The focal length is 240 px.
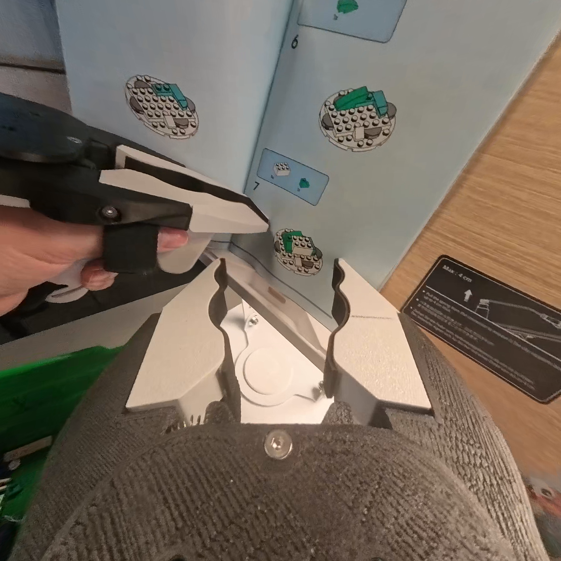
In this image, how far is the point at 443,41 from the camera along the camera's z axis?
0.101 meters

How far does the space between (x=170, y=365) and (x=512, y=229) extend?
0.481 feet

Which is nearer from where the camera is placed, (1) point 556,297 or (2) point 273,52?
(1) point 556,297

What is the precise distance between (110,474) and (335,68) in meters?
0.180

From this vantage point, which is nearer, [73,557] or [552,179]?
[73,557]

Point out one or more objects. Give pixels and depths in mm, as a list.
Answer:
- booklet (349, 188): 136 mm
- white stand (267, 376): 300 mm
- green tray (54, 391): 202 mm

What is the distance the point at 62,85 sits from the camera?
3.224ft

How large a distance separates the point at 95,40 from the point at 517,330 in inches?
10.52

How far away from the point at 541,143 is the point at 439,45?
0.194 feet

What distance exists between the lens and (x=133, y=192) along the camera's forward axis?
0.360ft

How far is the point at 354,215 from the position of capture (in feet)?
0.454

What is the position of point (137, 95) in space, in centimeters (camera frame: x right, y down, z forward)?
(-9.1, -11.7, 14.9)

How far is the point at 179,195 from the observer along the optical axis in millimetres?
127

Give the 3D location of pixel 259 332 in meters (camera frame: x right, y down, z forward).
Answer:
(-0.030, 0.077, 0.347)

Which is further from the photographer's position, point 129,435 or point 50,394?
point 50,394

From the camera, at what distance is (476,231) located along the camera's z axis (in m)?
0.110

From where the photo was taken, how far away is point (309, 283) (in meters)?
0.167

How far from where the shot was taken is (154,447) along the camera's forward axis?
0.163ft
